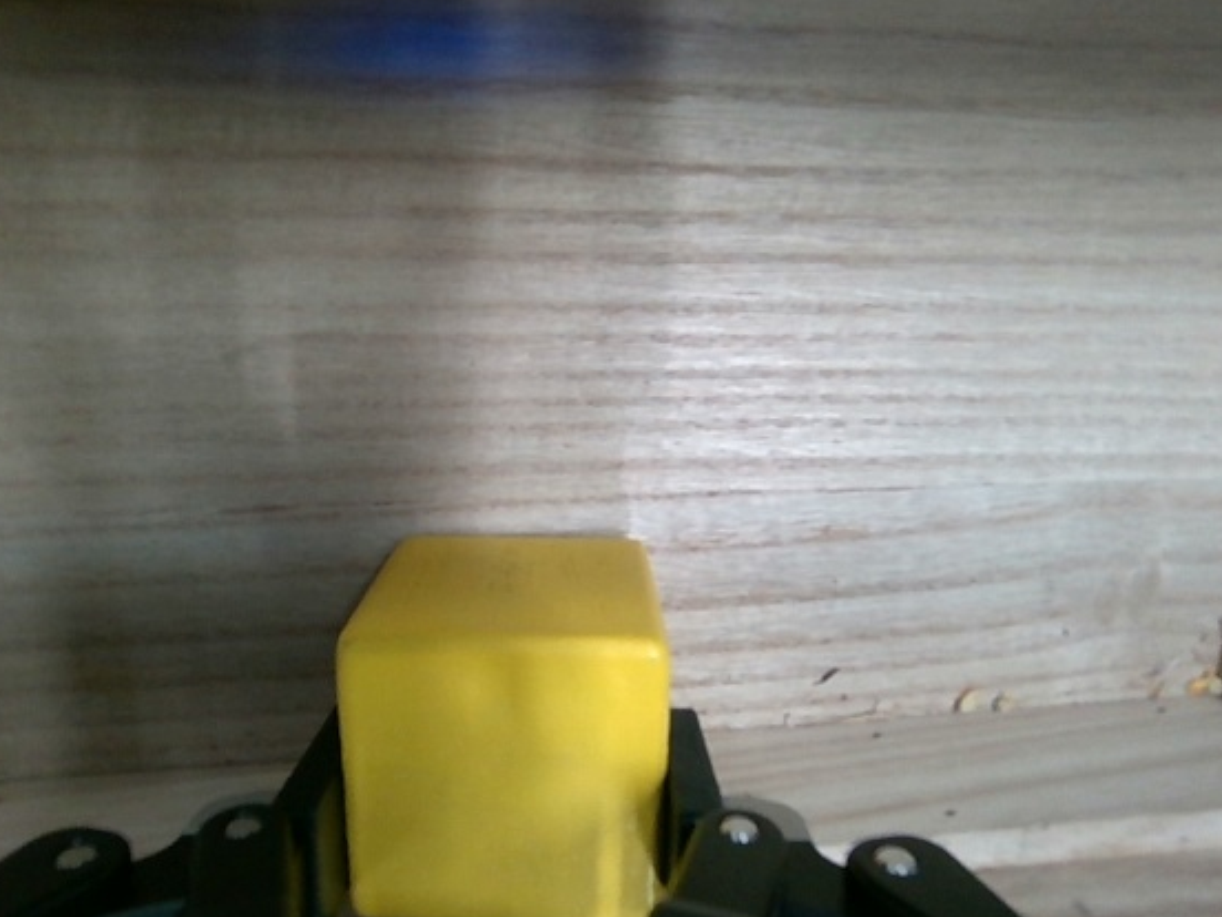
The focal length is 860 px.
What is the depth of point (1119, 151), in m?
0.162
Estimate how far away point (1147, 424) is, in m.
0.177
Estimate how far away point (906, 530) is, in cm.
17.6
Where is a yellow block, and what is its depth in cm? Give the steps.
Location: (499, 661)
Endpoints: (342, 730), (667, 730)
Size in pixels = 667 − 342 = 325 px
Actual size ≈ 4.8 cm
Depth = focal length × actual size / size in pixels = 860 × 4.8 / 325 = 12.7 cm
